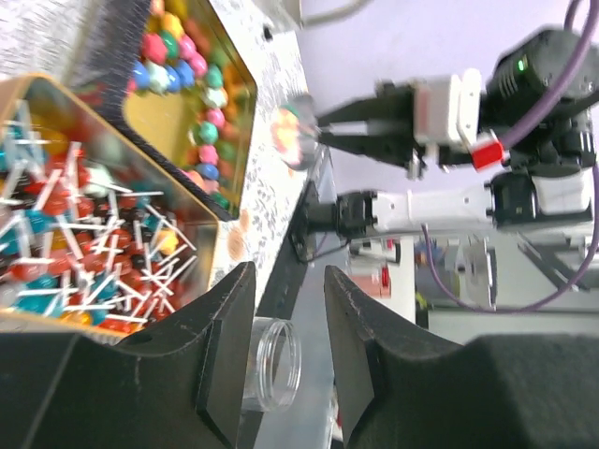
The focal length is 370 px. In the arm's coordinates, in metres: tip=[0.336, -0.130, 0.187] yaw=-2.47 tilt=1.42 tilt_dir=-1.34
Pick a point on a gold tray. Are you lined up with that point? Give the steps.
Gold tray: at (52, 103)
Going straight down, the gripper lands at: (25, 280)
Gap right in the picture ≈ -0.016 m, ignoring height (the point only appears right of the landing spot because of the viewpoint)
Gap up in the picture ≈ 0.096 m
Picture right, in the arm's axes = (cos(yaw), sin(yaw)) = (cos(-2.47), sin(-2.47)) = (-0.783, -0.622)
Picture up, in the arm's axes = (-sin(yaw), cos(yaw)) = (0.622, -0.783)
Move = gap right · picture right + gap up · picture up = -0.016 · (-0.783, -0.622) + 0.096 · (0.622, -0.783) = (0.072, -0.065) m
Target = tip + move = (0.336, -0.130) + (0.072, -0.065) = (0.408, -0.195) m
Length of the move = √(0.072² + (-0.065)²) = 0.097 m
Lined up (within 0.02 m)? 0.097 ≥ 0.02, so no
